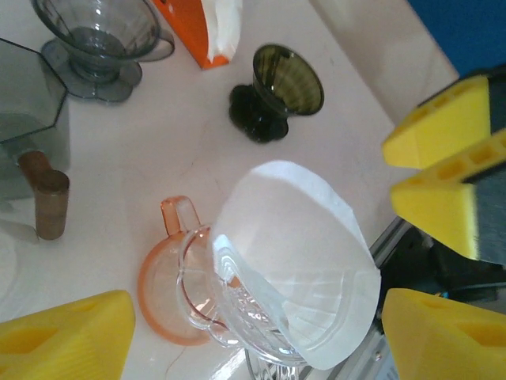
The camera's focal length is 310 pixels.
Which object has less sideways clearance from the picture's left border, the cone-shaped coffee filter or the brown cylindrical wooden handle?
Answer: The brown cylindrical wooden handle
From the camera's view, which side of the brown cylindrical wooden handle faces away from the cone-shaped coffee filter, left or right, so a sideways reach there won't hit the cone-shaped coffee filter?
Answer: Left
